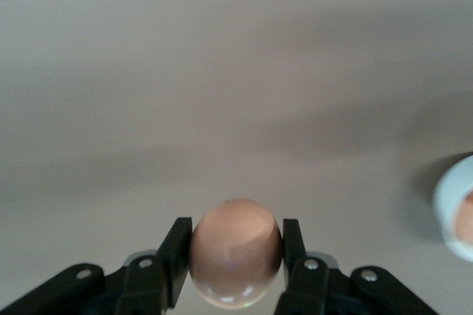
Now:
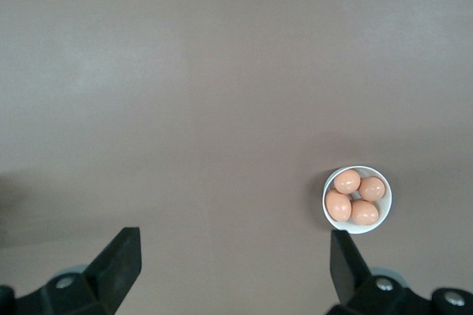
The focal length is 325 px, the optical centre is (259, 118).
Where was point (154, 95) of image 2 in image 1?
[128, 23]
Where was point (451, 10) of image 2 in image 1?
out of view
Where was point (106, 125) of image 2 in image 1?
[40, 85]
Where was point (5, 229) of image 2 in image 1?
out of view
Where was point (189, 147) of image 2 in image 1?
[207, 123]
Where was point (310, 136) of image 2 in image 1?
[432, 100]
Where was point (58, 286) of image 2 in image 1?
on the gripper
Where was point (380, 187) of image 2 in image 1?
out of view
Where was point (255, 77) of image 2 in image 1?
out of view
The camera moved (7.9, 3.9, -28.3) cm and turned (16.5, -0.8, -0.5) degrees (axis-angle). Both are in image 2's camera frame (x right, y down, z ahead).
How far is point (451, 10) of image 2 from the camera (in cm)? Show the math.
Same point in image 1: out of view, so can't triangulate
Estimated depth ≈ 56.3 cm
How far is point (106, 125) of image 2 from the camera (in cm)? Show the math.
Same point in image 1: (40, 85)
Lens distortion: small
Corrected for the turn = (40, 85) rotated by (-16.5, 0.8, 0.5) degrees = (44, 177)
Disparity in x = 44 - 106 = -62 px
Pixels from centre = 44 - 259 = -215 px
Depth = (focal length × move right - pixels from centre × move ahead) / disparity = (325 × 7.9 - (-215) × (-28.3)) / (-62) = (2567.5 - 6084.5) / (-62) = -3517 / (-62) = 56.7 cm
